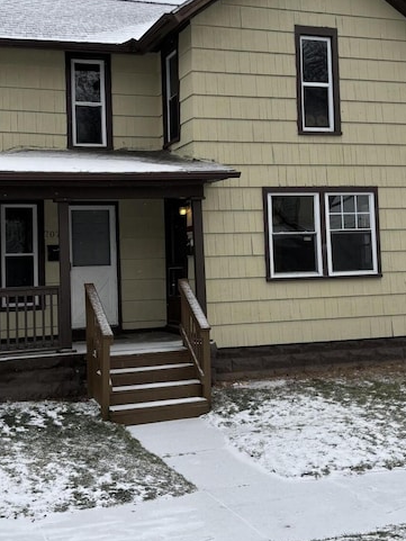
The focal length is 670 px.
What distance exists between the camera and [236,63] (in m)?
10.4

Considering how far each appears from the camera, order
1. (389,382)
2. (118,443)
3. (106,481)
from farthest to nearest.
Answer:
(389,382) → (118,443) → (106,481)

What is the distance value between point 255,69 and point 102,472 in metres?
6.76

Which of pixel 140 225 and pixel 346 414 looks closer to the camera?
pixel 346 414

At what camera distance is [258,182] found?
34.4 ft

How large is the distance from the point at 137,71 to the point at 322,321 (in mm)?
5127

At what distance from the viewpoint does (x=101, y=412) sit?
8073 millimetres

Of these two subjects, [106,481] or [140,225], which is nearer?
[106,481]

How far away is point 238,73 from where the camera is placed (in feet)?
34.0

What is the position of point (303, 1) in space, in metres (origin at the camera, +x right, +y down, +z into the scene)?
(1.61, -4.34, 10.85)

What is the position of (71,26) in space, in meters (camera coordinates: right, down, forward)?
(-2.23, -4.15, 11.12)

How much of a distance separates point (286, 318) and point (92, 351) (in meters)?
3.34

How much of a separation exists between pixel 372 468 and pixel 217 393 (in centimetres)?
296

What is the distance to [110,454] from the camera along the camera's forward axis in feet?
22.5

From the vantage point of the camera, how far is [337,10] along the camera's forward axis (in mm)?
11084

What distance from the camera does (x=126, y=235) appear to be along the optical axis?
1110 centimetres

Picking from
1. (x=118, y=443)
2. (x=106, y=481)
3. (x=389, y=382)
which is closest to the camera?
(x=106, y=481)

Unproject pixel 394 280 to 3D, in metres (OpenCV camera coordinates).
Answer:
(3.10, 0.15, 11.37)

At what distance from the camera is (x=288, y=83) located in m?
10.7

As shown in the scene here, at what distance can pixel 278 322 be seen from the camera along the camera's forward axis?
10577 millimetres

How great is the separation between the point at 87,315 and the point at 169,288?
2775mm

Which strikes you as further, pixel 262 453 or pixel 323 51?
pixel 323 51

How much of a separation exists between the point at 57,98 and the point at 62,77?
1.19 feet
